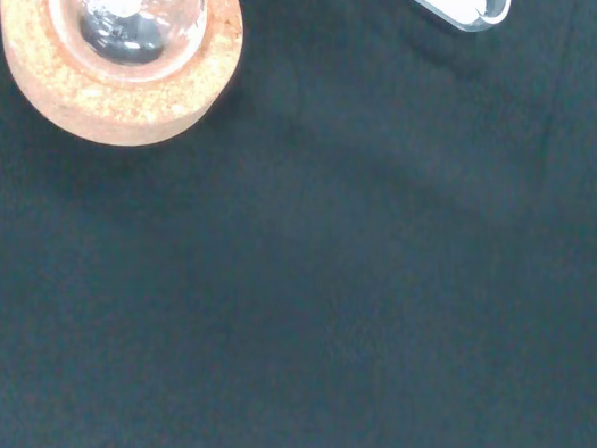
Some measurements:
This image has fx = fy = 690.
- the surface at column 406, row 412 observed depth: 280 mm
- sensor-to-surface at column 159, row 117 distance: 234 mm
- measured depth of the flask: 223 mm
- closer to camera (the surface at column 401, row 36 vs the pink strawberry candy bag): not in view
